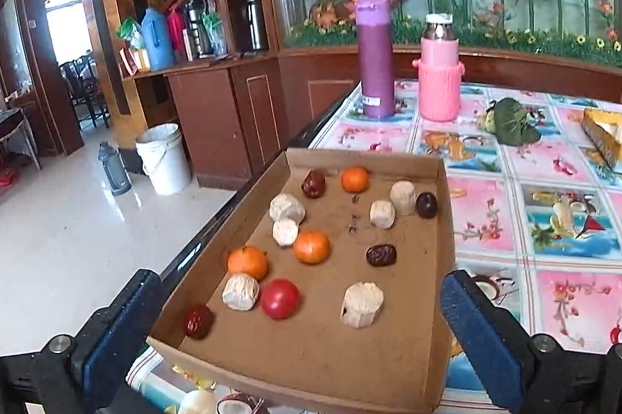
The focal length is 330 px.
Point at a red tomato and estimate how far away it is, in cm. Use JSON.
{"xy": [280, 298], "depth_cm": 24.3}
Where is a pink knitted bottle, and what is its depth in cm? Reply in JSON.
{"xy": [439, 74], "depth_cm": 50.4}
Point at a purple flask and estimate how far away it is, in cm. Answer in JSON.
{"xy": [375, 56], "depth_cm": 54.1}
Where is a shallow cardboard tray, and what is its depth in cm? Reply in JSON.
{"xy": [433, 356], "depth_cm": 19.5}
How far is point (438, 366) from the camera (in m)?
0.174
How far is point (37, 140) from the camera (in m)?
2.966
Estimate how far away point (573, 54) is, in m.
1.020
